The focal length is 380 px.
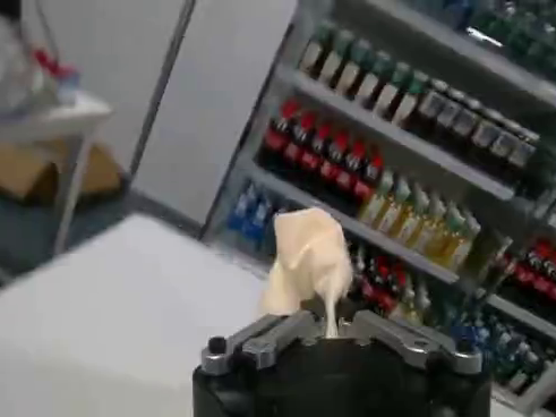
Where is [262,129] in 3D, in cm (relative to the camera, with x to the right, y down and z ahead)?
(-5.3, -28.0, 134.8)

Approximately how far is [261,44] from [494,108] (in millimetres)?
1120

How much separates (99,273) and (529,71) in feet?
4.577

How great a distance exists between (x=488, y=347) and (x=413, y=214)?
1.982 feet

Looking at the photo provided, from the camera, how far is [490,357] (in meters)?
1.374

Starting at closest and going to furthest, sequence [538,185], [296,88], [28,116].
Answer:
[28,116], [538,185], [296,88]

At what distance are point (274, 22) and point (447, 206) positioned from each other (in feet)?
3.952

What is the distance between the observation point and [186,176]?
2119mm

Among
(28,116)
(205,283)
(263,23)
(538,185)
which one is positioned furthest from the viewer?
(263,23)

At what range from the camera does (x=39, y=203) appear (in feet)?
6.145

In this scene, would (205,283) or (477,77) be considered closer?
(205,283)

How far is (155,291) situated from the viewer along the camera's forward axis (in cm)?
50.3

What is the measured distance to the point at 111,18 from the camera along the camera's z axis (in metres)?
1.982

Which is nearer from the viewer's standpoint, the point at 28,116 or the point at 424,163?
the point at 28,116

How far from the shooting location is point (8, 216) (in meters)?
1.747

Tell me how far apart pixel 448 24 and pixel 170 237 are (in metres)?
1.171

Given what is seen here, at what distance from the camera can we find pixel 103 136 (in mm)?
2159

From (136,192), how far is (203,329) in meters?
1.884

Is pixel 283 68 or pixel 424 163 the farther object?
pixel 424 163

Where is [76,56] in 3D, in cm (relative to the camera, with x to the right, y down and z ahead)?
(-106.5, -80.9, 207.2)

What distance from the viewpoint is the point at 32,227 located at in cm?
175.5

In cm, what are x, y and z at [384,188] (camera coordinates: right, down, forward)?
(38.5, -7.1, 132.3)

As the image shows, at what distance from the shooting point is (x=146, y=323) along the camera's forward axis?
45.2cm
